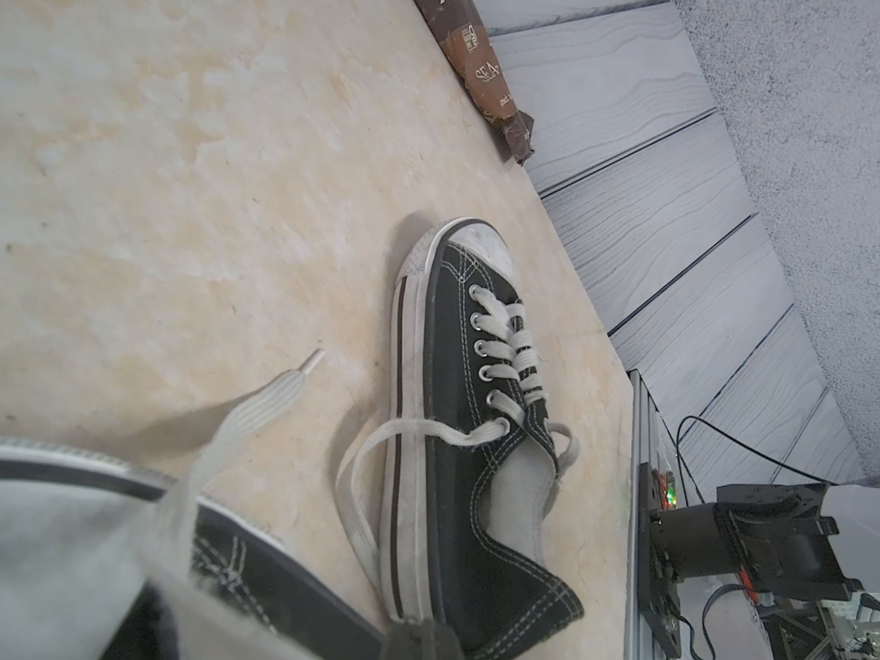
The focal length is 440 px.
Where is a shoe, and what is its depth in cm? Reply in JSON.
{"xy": [454, 566], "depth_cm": 17.3}
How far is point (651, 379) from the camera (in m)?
0.688
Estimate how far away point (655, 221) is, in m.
0.599
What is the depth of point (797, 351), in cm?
60.0
